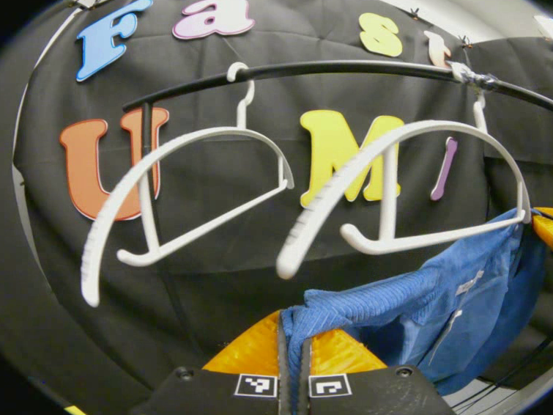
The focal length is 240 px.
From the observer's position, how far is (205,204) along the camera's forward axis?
0.534 m

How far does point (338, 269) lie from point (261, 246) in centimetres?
26.0

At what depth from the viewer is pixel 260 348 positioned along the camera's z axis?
0.089 metres

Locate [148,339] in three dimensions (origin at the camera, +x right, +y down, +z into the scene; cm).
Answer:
(-42.5, 46.9, 55.6)

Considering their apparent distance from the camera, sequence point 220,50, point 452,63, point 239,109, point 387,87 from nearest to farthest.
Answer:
1. point 452,63
2. point 239,109
3. point 220,50
4. point 387,87

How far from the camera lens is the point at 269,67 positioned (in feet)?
0.666

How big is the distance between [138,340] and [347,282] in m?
0.729

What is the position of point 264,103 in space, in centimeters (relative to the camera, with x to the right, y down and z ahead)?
(-3.4, -27.7, 50.3)

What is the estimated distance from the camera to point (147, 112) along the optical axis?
0.919 feet

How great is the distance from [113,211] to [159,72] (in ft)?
1.733

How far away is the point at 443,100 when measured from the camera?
1.954 feet

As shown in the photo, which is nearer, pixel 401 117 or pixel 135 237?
pixel 135 237

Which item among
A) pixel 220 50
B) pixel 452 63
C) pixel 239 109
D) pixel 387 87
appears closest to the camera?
pixel 452 63

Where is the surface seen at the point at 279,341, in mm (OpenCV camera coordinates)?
(0, 71, 94)

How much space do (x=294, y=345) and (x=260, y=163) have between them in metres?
0.495

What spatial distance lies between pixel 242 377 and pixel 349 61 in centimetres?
26.7

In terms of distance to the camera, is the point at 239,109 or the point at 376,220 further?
the point at 376,220

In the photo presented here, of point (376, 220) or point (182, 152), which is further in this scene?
point (376, 220)

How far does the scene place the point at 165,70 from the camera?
423 millimetres

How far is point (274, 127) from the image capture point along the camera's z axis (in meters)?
0.528

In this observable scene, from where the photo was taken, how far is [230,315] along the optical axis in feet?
2.025

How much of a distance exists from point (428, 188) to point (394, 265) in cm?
33.4

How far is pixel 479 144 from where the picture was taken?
0.686 meters
